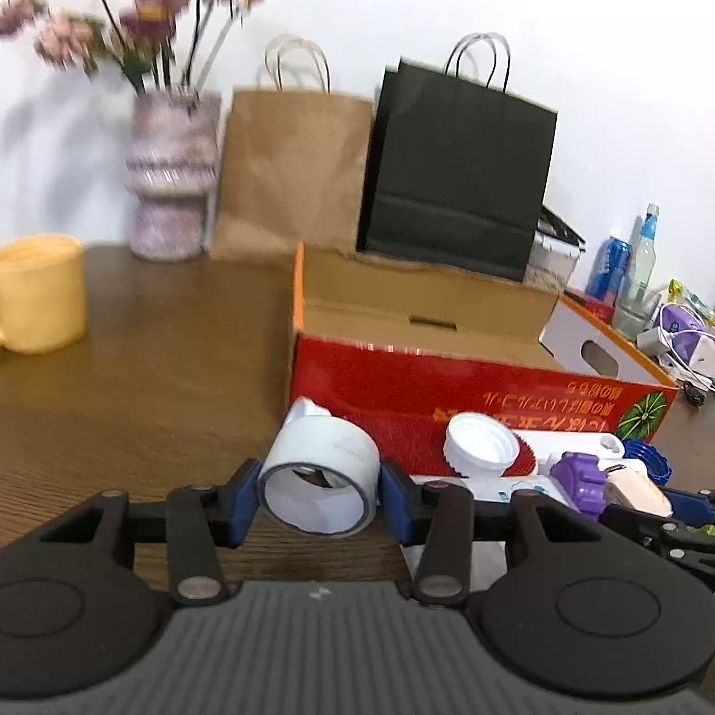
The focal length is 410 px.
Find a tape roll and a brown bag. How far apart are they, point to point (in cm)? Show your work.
Tape roll: pixel (328, 445), depth ≈ 13.3 cm
Brown bag: pixel (294, 154), depth ≈ 51.8 cm
Difference across the image ≈ 32.3 cm
Depth difference = 51.8 - 13.3 = 38.5 cm
Total distance = √(difference across the image² + depth difference²) = √(32.3² + 38.5²) = 50.3 cm
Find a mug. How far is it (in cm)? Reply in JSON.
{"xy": [34, 278], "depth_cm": 25.7}
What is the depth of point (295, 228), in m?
0.55
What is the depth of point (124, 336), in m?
0.33
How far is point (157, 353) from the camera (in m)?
0.31
